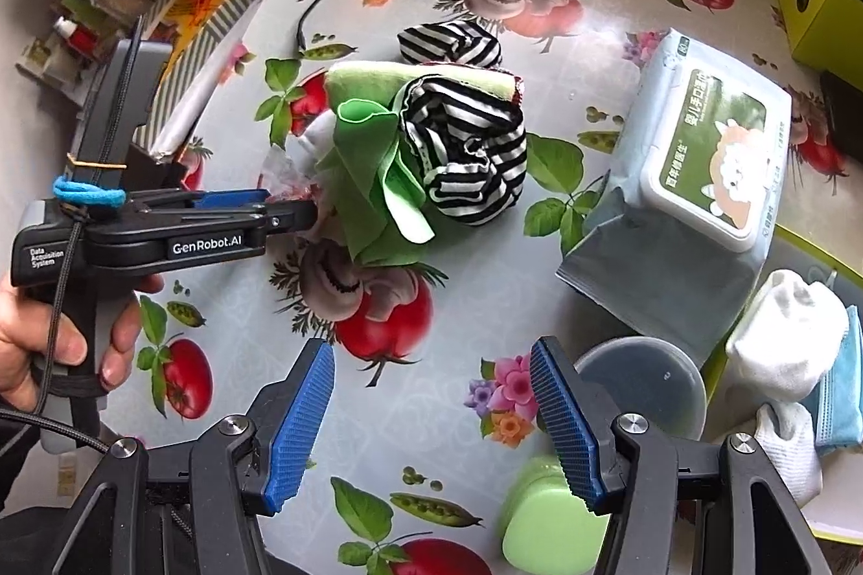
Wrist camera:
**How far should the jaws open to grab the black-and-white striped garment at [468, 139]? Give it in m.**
0.059 metres

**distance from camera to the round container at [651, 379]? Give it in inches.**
5.6 inches

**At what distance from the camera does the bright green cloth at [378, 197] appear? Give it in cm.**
21.5 centimetres

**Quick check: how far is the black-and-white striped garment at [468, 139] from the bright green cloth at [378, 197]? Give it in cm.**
5.8 centimetres

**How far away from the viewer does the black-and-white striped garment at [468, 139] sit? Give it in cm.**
20.7 centimetres

